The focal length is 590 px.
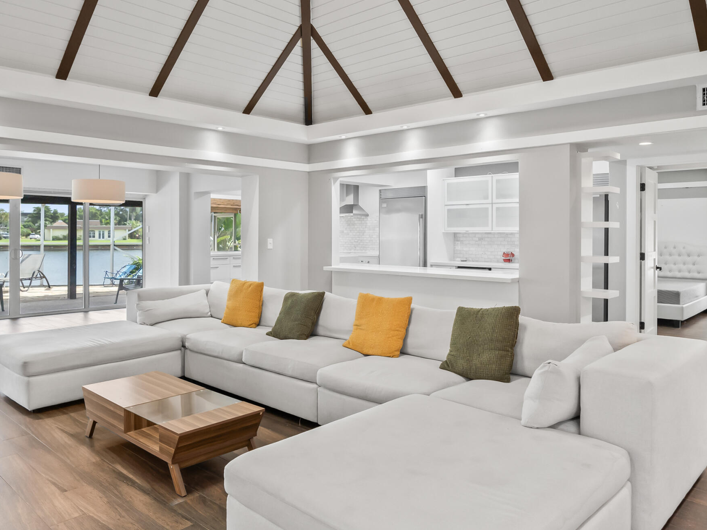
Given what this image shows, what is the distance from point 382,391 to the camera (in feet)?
11.4

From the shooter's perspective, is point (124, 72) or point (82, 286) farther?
point (82, 286)

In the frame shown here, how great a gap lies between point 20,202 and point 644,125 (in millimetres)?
8277

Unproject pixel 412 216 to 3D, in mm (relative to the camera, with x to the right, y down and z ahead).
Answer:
(945, -816, 9749)

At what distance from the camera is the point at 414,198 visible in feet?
31.7

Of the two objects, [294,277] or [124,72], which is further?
[294,277]

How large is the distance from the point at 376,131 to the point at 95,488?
467 cm

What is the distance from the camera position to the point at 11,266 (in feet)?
28.2

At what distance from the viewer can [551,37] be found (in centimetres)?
477

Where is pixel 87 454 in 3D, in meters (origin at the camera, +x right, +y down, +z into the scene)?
(-1.58, 1.12, 3.46)

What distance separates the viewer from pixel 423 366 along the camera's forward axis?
382 centimetres

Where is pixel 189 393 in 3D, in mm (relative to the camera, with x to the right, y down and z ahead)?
(-1039, 805, 3694)

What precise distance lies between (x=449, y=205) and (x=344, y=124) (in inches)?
106

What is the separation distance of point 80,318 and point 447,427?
24.6 feet

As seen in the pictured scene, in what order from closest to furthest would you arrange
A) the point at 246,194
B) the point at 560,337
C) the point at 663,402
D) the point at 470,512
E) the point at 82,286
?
1. the point at 470,512
2. the point at 663,402
3. the point at 560,337
4. the point at 246,194
5. the point at 82,286

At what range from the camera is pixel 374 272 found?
269 inches

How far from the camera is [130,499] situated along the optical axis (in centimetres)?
292

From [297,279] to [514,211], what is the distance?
3124 millimetres

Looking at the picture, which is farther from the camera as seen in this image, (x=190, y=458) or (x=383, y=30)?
(x=383, y=30)

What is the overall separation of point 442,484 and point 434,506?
16 cm

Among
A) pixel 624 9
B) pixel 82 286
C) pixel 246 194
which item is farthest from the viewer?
pixel 82 286

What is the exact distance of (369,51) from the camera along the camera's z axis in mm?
5730

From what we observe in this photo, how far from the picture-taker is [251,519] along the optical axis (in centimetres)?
221
